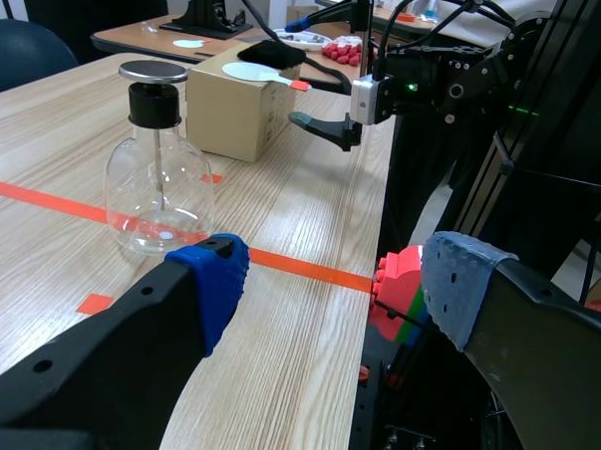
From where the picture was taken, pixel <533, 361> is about 0.085 meters away.
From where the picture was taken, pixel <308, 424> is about 0.247 meters away.
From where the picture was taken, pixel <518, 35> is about 0.386 meters away.
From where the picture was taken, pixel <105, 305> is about 0.304 meters away.
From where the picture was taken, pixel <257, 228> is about 0.406 meters away.
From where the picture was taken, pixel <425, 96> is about 0.424 meters away.
